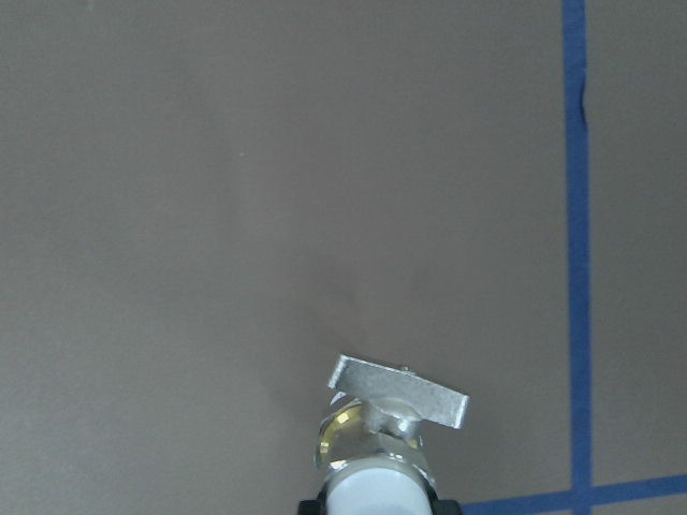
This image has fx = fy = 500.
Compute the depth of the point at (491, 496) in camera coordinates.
Somewhere near 0.250m.

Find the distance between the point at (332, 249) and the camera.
The camera is 0.224m from the point at (332, 249).

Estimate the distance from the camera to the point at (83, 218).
The camera is 0.217m from the point at (83, 218).

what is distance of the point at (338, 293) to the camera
Its depth is about 0.227m.

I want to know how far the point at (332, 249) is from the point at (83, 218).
0.110m

